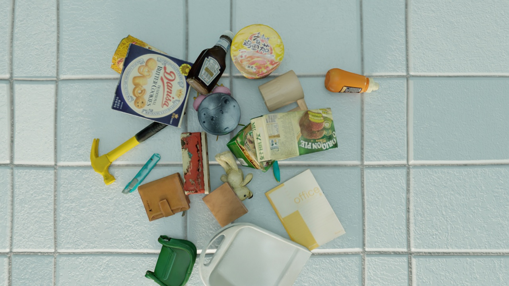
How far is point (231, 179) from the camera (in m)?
0.96
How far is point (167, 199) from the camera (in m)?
0.99
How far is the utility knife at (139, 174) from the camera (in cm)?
103.1
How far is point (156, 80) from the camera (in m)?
0.95
